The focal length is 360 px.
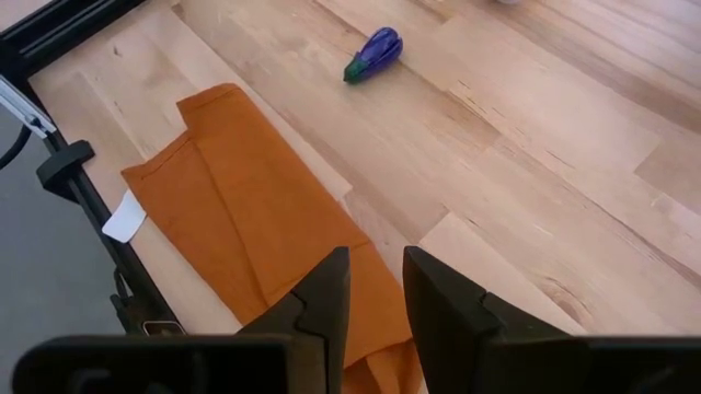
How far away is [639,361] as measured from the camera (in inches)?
1.40

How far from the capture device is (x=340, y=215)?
32.3 centimetres

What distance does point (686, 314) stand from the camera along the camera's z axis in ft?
0.865

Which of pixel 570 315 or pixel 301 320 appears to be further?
pixel 570 315

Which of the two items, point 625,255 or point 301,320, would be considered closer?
point 301,320

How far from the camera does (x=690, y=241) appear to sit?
0.283 metres

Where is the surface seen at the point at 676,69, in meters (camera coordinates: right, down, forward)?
(0.321, -0.127, 0.343)

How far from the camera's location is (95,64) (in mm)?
453

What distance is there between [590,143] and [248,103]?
13.47 inches

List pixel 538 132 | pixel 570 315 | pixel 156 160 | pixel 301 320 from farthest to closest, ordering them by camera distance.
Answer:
pixel 156 160, pixel 538 132, pixel 570 315, pixel 301 320

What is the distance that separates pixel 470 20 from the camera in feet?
1.312

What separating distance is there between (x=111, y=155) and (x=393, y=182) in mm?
316

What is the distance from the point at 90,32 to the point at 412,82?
44.0 cm

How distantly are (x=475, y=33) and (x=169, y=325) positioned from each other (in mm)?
422

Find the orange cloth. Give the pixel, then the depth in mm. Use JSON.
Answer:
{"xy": [256, 236], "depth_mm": 326}

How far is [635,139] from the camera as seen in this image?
0.321 meters

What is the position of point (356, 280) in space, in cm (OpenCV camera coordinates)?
(0.7, 6.7, 29.4)

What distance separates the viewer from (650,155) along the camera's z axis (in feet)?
1.029
